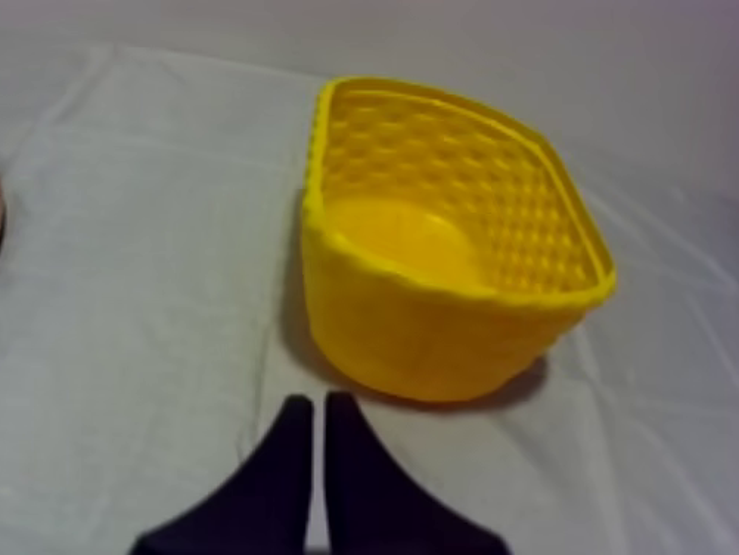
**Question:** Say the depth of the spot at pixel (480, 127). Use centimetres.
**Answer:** 43.3 centimetres or so.

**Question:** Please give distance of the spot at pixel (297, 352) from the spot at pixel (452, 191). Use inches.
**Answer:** I get 8.0 inches.

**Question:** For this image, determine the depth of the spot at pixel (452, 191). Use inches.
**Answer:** Looks like 18.3 inches.

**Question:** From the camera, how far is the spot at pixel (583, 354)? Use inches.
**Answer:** 16.0 inches from the camera.

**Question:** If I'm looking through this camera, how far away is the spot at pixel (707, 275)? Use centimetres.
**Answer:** Looks like 55.2 centimetres.

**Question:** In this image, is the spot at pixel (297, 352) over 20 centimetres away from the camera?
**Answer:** Yep

